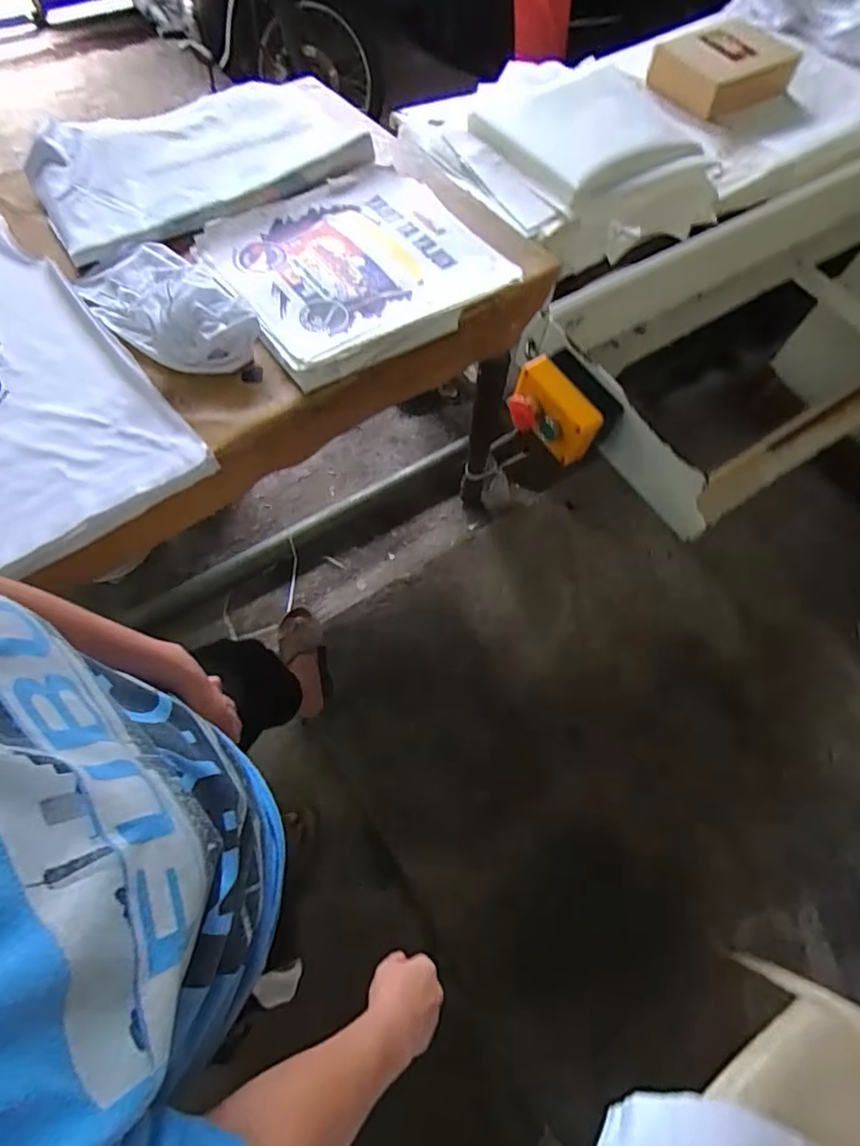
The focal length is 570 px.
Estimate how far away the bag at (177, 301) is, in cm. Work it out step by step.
Edges: (111, 264), (242, 369)
Real span ≈ 25.0 cm
Span in pixels = √((242 − 111)² + (369 − 264)²) = 168 px
Depth = focal length × real span / span in pixels = 570 × 25.0 / 168 = 84.8 cm
